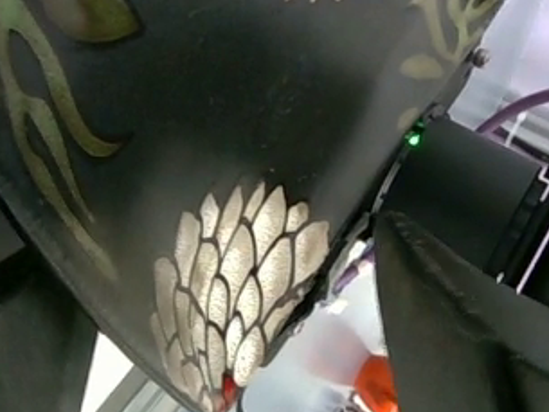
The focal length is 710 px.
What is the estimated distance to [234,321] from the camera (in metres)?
0.207

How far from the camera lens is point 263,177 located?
19.4 cm

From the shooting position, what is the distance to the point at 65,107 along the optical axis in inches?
4.02

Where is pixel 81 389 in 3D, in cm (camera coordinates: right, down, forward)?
(-3.5, 3.3, 13.3)

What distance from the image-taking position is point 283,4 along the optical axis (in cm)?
15.4

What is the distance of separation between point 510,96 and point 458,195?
394 mm

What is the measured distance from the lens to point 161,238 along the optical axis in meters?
0.154

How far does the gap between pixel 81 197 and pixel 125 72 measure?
0.021 meters

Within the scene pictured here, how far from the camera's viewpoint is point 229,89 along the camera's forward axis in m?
0.151

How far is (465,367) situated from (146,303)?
0.269 feet

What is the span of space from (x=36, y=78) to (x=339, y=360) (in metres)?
0.487

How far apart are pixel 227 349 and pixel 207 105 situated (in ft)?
0.280

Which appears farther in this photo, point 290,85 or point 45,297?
point 290,85

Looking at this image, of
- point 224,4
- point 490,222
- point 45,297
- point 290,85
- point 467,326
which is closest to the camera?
point 467,326

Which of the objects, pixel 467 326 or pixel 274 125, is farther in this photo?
pixel 274 125

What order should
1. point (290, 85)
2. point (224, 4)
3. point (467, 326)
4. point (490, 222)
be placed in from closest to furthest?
point (467, 326) < point (224, 4) < point (290, 85) < point (490, 222)

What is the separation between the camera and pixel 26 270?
10.7 centimetres

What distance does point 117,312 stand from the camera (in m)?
0.132

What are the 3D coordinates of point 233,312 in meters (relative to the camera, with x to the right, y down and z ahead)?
(-0.012, 0.030, 0.206)

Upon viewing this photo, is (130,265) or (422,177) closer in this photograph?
(130,265)

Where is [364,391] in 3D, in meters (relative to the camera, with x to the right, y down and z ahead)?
(0.085, 0.175, 0.691)

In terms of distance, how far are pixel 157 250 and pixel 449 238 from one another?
160 millimetres

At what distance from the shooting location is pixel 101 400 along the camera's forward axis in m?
0.202
